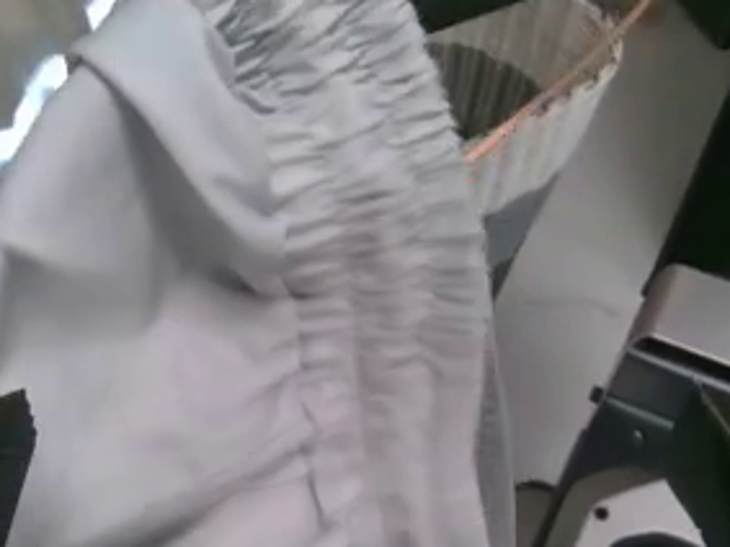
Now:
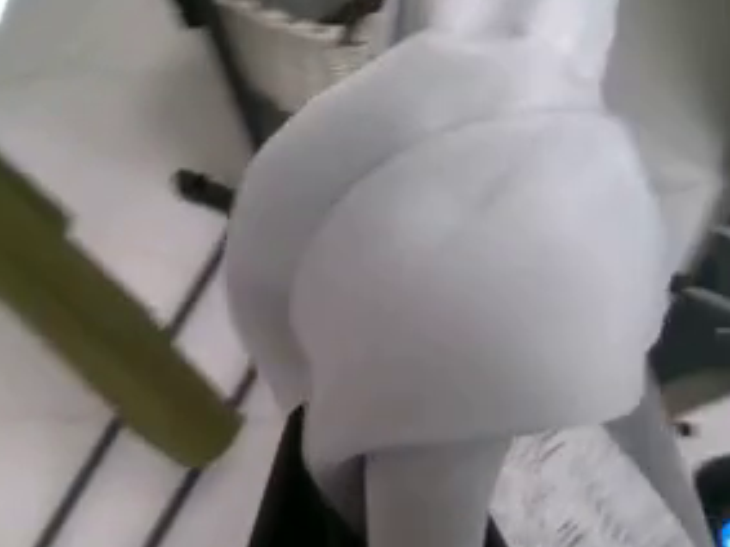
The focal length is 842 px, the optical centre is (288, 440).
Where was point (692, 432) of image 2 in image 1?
[606, 515]
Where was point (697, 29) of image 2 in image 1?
[654, 177]
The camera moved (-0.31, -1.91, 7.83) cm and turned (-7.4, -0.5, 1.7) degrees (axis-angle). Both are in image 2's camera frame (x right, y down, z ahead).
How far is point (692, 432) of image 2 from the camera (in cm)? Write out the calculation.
In image 1: (606, 515)
Lens distortion: small
Corrected for the turn = (606, 515) rotated by (7.4, 0.5, -1.7) degrees = (614, 397)
Parallax in x = 614 - 692 = -78 px
Pixels from centre = 614 - 288 = 326 px
Depth = (focal length * move right - pixels from centre * move ahead) / parallax = (842 * (-0.31) - 326 * 7.83) / (-78) = (-261.02 - 2552.58) / (-78) = -2813.6 / (-78) = 36.1 cm
